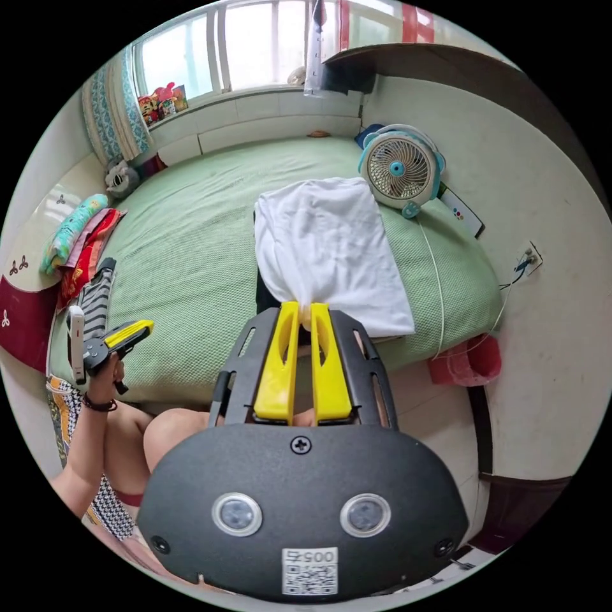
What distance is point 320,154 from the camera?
0.660 metres

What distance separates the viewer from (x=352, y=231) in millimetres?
308

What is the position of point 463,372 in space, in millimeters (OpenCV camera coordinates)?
(590, 236, 498)

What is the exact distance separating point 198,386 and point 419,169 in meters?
0.788

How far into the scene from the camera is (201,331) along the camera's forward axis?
13.60 inches

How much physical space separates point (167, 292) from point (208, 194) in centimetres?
37.6

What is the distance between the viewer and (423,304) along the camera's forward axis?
362 millimetres

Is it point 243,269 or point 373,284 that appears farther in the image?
point 243,269

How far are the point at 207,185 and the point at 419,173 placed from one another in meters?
0.710

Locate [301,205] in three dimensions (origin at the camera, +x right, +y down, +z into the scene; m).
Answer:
(-0.011, -0.197, 0.304)

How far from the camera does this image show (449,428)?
636 millimetres

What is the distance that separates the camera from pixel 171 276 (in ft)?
1.328

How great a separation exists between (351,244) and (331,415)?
0.294 m

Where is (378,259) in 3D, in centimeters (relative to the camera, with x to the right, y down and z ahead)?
(12.9, -9.1, 30.3)

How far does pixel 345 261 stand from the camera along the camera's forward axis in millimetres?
287

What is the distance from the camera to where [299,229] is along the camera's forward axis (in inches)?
11.39

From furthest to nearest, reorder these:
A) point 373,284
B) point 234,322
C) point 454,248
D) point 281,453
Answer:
point 454,248 > point 234,322 > point 373,284 > point 281,453

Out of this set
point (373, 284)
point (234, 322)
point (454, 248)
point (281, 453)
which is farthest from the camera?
point (454, 248)

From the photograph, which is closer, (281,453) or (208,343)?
(281,453)

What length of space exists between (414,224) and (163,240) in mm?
789

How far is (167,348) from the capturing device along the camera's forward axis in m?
0.328

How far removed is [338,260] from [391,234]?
0.896 ft

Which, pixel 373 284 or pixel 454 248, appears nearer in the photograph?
pixel 373 284
